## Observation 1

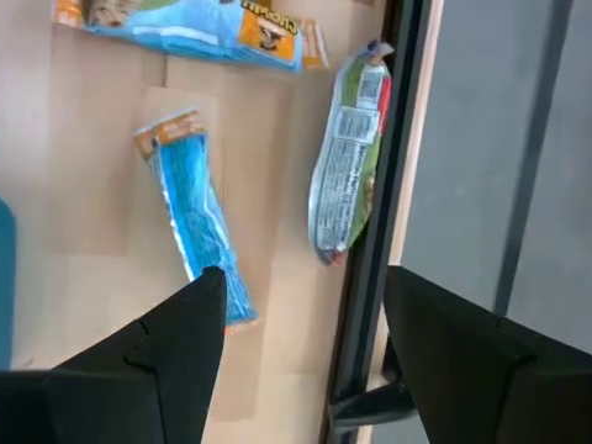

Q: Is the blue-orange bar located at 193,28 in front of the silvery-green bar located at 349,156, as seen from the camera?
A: Yep.
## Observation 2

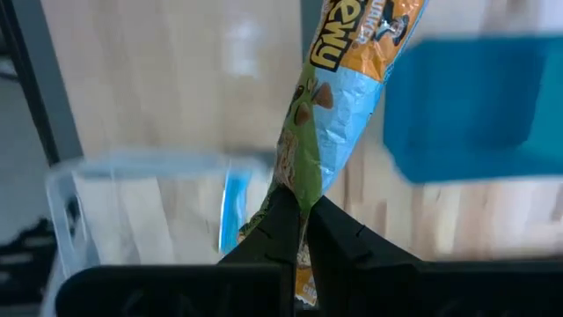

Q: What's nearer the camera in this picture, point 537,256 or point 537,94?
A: Point 537,94.
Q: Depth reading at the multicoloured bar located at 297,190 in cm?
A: 9.4 centimetres.
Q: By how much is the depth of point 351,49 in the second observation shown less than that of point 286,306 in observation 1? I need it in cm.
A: 19.4 centimetres.
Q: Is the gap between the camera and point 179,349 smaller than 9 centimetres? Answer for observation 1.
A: Yep.
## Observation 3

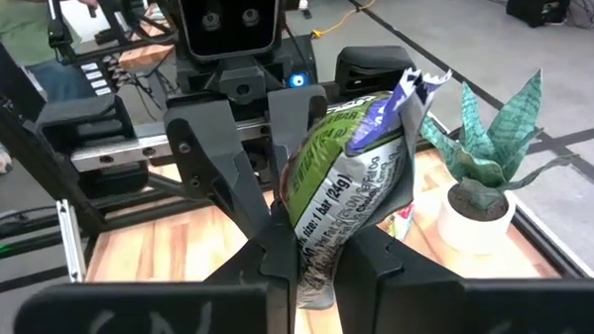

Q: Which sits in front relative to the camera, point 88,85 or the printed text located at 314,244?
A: The printed text located at 314,244.
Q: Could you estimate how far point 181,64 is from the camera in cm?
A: 15.8 centimetres.
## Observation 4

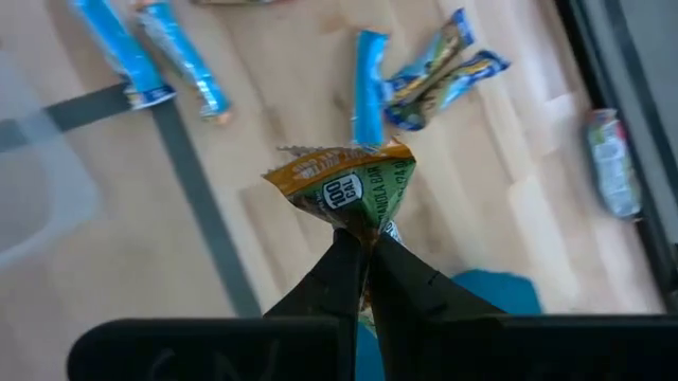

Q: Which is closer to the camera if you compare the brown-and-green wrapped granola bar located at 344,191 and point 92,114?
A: The brown-and-green wrapped granola bar located at 344,191.
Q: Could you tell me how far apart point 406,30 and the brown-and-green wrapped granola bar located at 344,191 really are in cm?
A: 32.0 centimetres.
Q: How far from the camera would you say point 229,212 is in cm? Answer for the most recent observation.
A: 33.1 centimetres.
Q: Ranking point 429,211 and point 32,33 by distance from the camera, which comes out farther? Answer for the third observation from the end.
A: Point 429,211.
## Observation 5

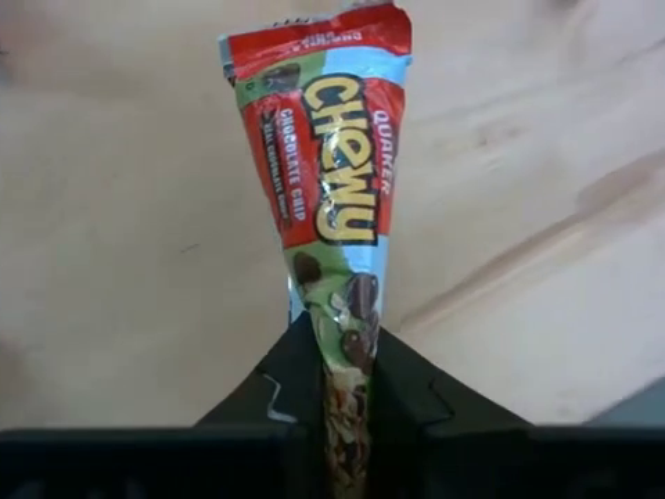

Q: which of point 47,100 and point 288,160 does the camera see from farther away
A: Point 47,100.
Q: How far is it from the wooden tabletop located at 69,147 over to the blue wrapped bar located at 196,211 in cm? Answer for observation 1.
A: 8.0 centimetres.
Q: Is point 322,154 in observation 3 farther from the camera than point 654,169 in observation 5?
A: Nope.
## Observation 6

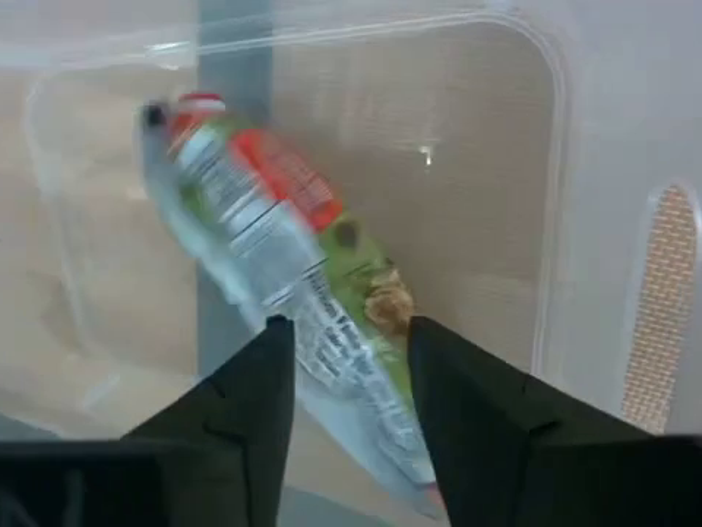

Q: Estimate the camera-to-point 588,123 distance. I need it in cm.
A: 11.9 centimetres.
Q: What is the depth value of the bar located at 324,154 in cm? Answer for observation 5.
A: 8.0 centimetres.
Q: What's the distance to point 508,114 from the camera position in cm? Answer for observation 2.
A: 30.3 centimetres.
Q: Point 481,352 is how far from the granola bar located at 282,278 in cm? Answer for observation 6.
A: 5.8 centimetres.
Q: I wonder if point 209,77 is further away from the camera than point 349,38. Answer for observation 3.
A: Nope.
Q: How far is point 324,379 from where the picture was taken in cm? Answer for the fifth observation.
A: 7.6 centimetres.
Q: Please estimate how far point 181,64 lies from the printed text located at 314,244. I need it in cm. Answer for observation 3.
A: 12.0 centimetres.
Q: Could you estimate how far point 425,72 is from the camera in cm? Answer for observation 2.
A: 29.2 centimetres.
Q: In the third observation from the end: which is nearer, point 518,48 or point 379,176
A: Point 379,176.
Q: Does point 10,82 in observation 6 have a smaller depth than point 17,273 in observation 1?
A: Yep.
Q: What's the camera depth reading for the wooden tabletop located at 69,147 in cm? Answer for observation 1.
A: 21.3 centimetres.
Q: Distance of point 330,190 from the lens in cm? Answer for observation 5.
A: 8.0 centimetres.
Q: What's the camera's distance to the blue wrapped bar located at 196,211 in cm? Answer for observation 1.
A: 21.1 centimetres.
